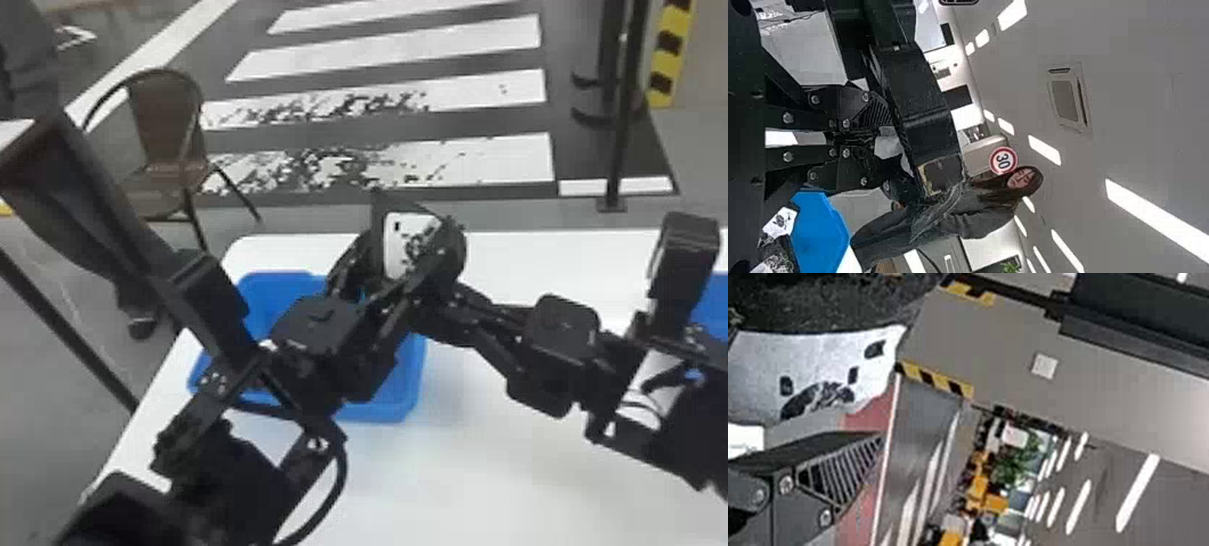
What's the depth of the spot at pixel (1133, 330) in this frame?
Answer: 159 centimeters or so.
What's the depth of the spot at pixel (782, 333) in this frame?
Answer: 17 centimeters or so.
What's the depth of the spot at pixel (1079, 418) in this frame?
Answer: 273 centimeters or so.
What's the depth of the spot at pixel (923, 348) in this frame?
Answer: 278 centimeters or so.
